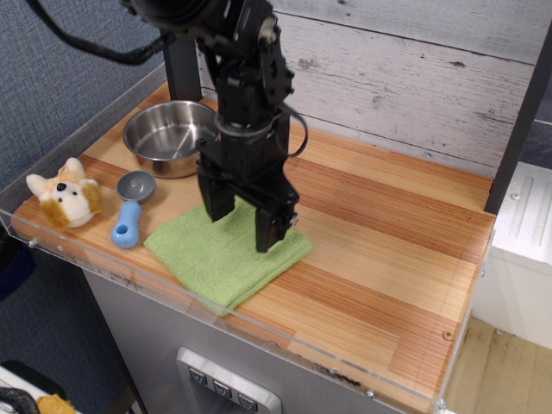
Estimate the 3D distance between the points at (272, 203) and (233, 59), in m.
0.104
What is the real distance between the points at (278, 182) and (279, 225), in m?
0.034
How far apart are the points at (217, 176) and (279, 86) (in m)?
0.101
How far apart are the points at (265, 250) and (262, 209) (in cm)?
4.2
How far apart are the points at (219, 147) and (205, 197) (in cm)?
4.4
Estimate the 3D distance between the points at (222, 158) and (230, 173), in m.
0.013
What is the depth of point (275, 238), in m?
0.419
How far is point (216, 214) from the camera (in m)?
0.441
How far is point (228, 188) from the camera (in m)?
0.415
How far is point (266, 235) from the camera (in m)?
0.393
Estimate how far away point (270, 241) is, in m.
0.401
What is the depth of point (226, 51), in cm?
30.5
